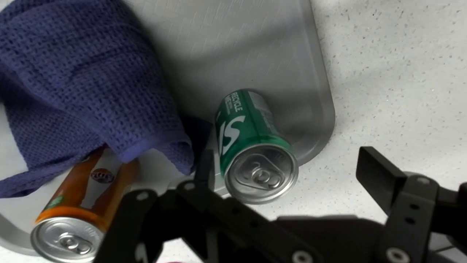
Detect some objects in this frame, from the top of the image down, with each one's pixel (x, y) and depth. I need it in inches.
- gray plastic tray: [208, 50], 9.7 in
- blue cloth towel: [77, 77], 7.0 in
- green soda can: [258, 166], 7.4 in
- orange soda can: [71, 227], 7.8 in

